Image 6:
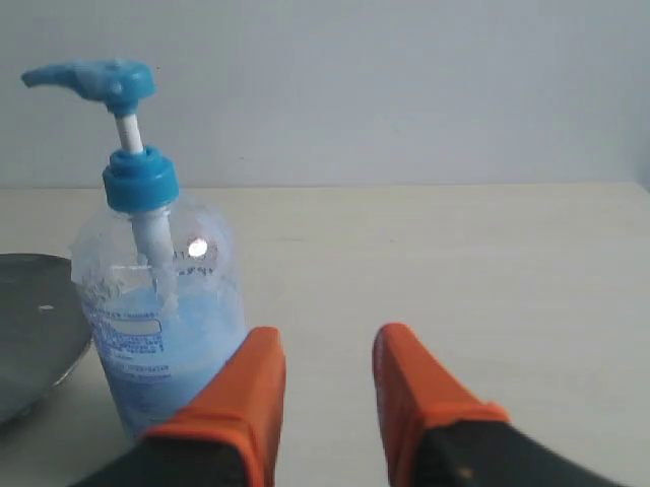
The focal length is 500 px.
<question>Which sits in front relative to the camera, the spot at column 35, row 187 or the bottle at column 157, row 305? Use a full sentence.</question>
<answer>In the comparison between the spot at column 35, row 187 and the bottle at column 157, row 305, the closer to the camera is the bottle at column 157, row 305.</answer>
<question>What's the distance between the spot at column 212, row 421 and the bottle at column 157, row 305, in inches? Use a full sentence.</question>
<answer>Measured point to point, the spot at column 212, row 421 and the bottle at column 157, row 305 are 7.3 in apart.</answer>
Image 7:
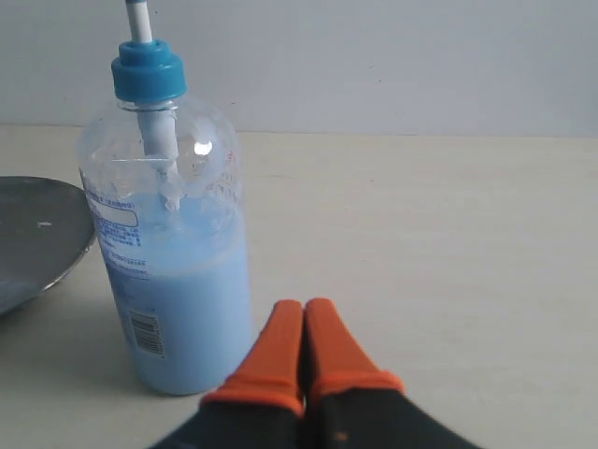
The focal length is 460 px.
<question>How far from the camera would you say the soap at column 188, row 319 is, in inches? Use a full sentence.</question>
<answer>By my estimate, the soap at column 188, row 319 is 11.5 in from the camera.</answer>
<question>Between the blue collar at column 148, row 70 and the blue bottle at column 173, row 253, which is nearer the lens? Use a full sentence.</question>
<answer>Measured from the camera, the closer of the blue bottle at column 173, row 253 and the blue collar at column 148, row 70 is the blue collar.</answer>
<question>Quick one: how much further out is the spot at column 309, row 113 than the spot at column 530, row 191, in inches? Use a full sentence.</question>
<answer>The depth of the spot at column 309, row 113 exceeds that of the spot at column 530, row 191 by 5.1 in.</answer>
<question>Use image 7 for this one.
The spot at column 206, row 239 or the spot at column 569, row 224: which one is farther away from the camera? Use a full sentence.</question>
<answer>Between the spot at column 206, row 239 and the spot at column 569, row 224, the object deeper in the scene is the spot at column 569, row 224.</answer>
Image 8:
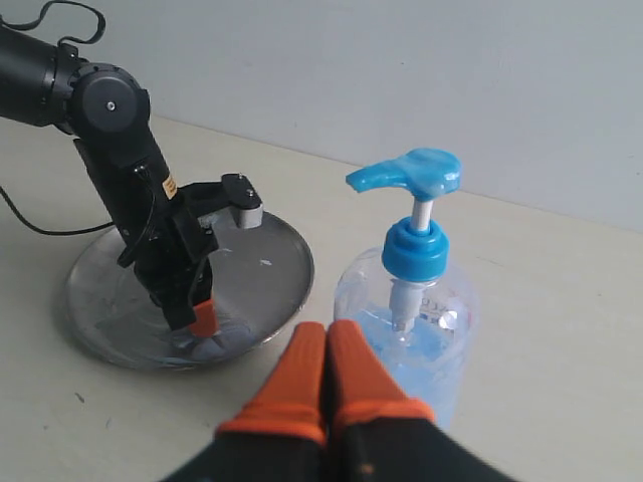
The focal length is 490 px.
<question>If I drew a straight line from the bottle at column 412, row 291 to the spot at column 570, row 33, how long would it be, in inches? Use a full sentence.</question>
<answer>The segment joining the bottle at column 412, row 291 and the spot at column 570, row 33 has a length of 16.8 in.</answer>
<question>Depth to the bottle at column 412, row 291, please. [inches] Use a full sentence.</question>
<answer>The z-distance from the camera to the bottle at column 412, row 291 is 10.7 in.</answer>
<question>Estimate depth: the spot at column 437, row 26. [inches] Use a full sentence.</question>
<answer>From where the picture was taken, the spot at column 437, row 26 is about 23.6 in away.</answer>
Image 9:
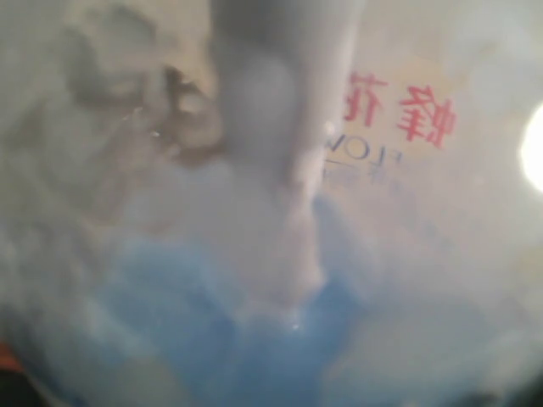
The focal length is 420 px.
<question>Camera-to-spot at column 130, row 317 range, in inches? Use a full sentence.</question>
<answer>In camera coordinates, the spot at column 130, row 317 has a depth of 8.1 in.</answer>
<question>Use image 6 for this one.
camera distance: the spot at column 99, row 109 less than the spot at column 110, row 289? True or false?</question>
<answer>false</answer>
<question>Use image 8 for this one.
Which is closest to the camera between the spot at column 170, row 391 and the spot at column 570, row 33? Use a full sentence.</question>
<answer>Comparing how far the spot at column 170, row 391 and the spot at column 570, row 33 are from the camera, the nearer is the spot at column 170, row 391.</answer>
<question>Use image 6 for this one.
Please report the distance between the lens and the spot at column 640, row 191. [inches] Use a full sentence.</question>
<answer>The estimated depth of the spot at column 640, row 191 from the camera is 26.5 in.</answer>
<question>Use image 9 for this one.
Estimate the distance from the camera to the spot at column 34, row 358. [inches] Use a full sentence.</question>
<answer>The spot at column 34, row 358 sits 7.2 in from the camera.</answer>
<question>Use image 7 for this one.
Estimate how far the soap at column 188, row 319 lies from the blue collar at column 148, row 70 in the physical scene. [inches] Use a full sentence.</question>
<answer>The Euclidean distance from the blue collar at column 148, row 70 to the soap at column 188, row 319 measures 6.0 in.</answer>
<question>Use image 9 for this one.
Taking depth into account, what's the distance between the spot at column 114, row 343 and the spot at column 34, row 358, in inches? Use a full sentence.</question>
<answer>The spot at column 114, row 343 and the spot at column 34, row 358 are 1.3 in apart.</answer>
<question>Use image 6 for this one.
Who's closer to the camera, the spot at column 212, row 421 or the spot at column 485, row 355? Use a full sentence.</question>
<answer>For the spot at column 212, row 421 versus the spot at column 485, row 355, closer to the camera is the spot at column 212, row 421.</answer>
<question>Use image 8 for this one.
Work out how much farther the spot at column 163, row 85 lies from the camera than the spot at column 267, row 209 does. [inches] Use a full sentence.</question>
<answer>Depth-wise, the spot at column 163, row 85 exceeds the spot at column 267, row 209 by 6.5 in.</answer>
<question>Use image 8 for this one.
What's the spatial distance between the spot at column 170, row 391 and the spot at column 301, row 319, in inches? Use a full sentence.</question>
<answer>The distance of the spot at column 170, row 391 from the spot at column 301, row 319 is about 5.6 in.</answer>
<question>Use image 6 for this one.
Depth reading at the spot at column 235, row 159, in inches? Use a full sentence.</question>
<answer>In camera coordinates, the spot at column 235, row 159 has a depth of 27.3 in.</answer>
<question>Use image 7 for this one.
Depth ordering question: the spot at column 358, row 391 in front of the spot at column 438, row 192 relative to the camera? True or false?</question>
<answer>true</answer>
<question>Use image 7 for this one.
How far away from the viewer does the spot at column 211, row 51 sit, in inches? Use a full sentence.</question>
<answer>The image puts the spot at column 211, row 51 at a depth of 25.1 in.</answer>
